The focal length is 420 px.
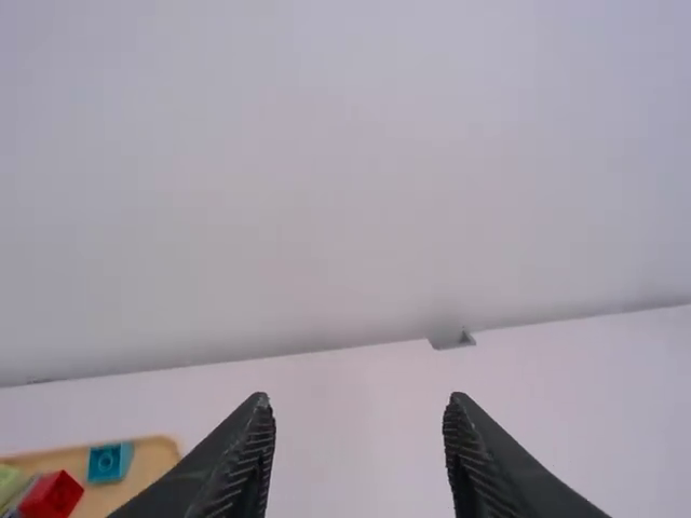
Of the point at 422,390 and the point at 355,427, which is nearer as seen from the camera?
the point at 355,427

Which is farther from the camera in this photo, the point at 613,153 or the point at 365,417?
the point at 613,153

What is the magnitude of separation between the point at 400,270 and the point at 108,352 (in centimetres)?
42.2

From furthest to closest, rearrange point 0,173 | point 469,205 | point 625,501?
point 469,205, point 0,173, point 625,501

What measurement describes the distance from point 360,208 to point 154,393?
1.166 ft

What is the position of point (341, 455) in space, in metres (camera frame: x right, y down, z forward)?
(-0.014, 0.206, 0.449)

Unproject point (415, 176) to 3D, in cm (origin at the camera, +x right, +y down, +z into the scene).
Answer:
(7.9, -11.4, 55.3)

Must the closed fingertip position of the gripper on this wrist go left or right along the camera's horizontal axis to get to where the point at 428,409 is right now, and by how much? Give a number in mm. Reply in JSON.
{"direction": "right", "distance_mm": 88}

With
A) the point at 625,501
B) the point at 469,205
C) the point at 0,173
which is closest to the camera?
the point at 625,501

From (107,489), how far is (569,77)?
70.3cm

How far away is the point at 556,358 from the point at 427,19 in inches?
18.52

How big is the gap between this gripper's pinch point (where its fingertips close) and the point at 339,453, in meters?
0.397

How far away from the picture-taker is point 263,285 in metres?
0.580

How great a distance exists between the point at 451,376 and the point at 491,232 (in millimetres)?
213

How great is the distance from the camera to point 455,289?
2.107 feet

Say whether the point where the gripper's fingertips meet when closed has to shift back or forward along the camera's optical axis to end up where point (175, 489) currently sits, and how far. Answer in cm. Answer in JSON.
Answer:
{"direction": "back", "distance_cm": 3.9}

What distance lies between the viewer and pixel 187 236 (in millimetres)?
531

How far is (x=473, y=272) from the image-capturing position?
0.635m

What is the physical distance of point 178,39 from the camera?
439 millimetres

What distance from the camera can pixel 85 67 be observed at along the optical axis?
435 millimetres

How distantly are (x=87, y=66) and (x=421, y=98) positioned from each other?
1.205 ft

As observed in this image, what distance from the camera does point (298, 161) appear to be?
51.7 centimetres

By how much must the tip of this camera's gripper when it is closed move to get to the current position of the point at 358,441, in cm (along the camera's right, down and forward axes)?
(0.4, 16.4, 37.1)

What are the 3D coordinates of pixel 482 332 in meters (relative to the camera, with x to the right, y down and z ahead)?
(0.195, 0.107, 0.647)

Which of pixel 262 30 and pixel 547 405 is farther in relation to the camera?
pixel 547 405

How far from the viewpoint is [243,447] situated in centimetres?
7.2

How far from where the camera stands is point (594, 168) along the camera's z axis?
0.597 metres
